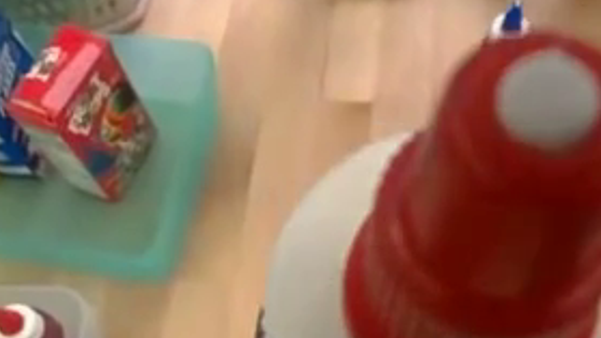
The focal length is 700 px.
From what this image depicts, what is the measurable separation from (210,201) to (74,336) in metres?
0.153

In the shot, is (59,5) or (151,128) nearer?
(151,128)

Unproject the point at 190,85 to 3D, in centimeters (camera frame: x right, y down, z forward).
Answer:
(-9.1, -6.9, 59.7)

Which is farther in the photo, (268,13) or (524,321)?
(268,13)

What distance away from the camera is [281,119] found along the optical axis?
1.966 ft

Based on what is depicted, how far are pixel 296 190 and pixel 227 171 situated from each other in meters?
0.060

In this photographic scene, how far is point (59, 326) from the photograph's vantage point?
18.06 inches

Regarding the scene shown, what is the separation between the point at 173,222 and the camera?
0.517 m

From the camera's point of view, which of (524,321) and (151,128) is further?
(151,128)

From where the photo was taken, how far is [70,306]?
470 mm

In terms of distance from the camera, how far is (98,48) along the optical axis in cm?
49.3

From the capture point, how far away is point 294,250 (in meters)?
0.064

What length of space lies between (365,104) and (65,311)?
291 mm

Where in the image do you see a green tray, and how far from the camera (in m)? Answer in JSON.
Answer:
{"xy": [151, 186], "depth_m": 0.577}

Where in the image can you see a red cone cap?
(509, 220)

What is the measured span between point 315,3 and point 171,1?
0.445 feet

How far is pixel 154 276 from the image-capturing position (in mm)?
523

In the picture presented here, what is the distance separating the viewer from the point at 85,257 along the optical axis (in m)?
0.511

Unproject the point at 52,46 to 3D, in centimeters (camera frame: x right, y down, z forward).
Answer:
(-16.8, -8.3, 49.4)
